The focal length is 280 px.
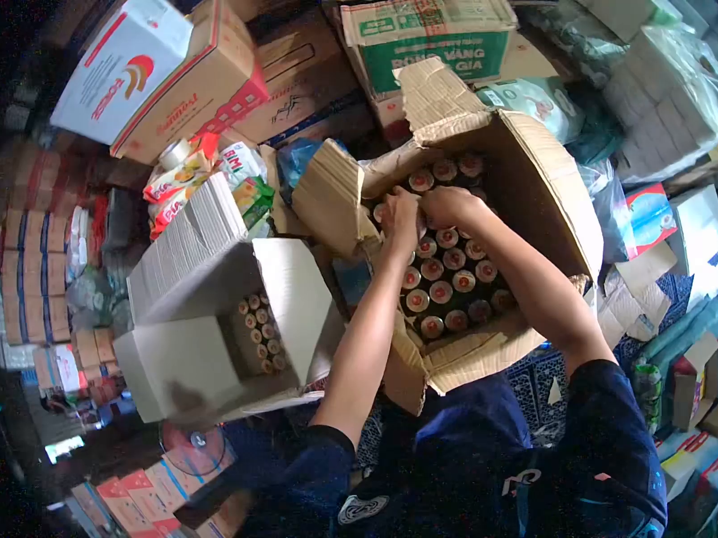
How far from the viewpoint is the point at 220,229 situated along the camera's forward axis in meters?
0.442

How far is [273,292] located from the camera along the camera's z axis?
0.420 metres

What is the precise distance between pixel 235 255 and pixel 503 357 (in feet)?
2.628

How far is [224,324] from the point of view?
2.712 ft

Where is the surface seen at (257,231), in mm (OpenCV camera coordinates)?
(-301, -109, 772)

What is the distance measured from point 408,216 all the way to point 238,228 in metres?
0.283

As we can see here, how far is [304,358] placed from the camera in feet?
1.351

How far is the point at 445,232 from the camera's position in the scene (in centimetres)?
55.9

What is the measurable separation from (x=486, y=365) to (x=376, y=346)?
184 mm

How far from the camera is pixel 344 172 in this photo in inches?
15.57

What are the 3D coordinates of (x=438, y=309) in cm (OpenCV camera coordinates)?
(16.4, 8.4, 54.9)

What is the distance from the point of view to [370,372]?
341mm

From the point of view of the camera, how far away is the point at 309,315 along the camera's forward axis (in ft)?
1.464

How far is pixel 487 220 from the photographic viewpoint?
0.322 m

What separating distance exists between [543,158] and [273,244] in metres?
0.454

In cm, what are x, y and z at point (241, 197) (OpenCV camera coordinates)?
(-33.5, -20.0, 71.0)
